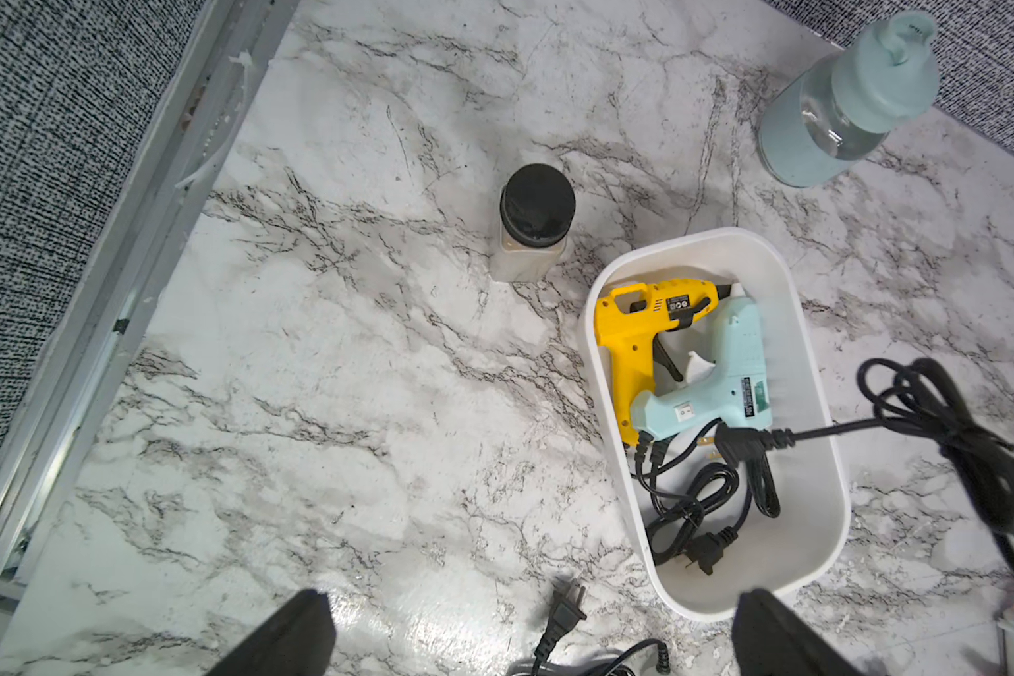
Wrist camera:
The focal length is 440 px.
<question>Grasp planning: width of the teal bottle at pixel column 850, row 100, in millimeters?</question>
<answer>72 mm</answer>
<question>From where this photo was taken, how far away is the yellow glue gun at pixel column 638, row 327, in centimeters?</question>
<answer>33.0 cm</answer>
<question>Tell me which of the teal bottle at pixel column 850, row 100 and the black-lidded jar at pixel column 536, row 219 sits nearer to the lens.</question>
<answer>the black-lidded jar</answer>
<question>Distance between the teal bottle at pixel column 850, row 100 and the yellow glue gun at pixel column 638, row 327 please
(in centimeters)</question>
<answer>20.6 cm</answer>
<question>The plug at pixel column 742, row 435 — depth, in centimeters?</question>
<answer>32.3 cm</answer>
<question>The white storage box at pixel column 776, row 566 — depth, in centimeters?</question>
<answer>33.8 cm</answer>
